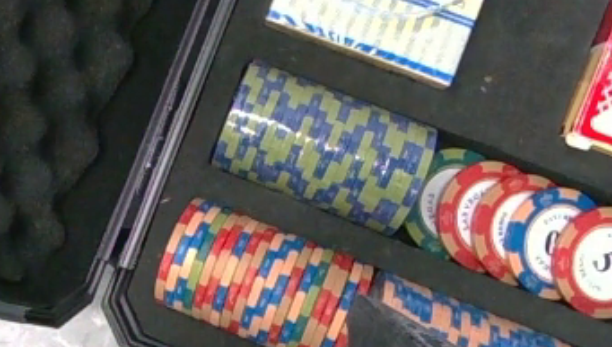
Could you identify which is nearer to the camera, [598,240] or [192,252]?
[192,252]

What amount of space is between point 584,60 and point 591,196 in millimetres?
48

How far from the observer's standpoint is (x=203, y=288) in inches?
9.90

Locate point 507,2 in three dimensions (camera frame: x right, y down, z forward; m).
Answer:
(0.066, -0.057, 0.283)

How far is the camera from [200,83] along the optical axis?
268 millimetres

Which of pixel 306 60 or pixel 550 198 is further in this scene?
pixel 550 198

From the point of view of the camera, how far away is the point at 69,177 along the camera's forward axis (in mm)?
260

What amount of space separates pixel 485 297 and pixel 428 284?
20 millimetres

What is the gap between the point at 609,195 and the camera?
285 mm

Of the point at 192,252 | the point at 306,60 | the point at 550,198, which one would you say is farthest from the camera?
the point at 550,198

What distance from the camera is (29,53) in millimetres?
238

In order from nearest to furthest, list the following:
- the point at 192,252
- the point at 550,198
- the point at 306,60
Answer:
the point at 192,252 → the point at 306,60 → the point at 550,198

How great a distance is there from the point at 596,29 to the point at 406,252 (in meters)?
0.098

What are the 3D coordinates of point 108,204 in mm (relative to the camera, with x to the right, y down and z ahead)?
(-68, 10, 260)

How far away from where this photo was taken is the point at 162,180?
265 millimetres

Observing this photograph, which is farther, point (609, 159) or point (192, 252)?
point (609, 159)

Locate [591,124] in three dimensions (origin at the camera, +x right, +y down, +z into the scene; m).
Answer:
(0.090, -0.015, 0.274)

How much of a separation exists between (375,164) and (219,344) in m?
0.080

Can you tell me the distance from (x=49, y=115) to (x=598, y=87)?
0.591 ft

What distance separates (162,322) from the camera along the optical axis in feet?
0.862

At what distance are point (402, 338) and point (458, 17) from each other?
0.172m

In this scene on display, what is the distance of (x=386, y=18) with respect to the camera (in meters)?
0.269

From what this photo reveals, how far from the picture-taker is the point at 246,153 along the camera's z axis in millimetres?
259
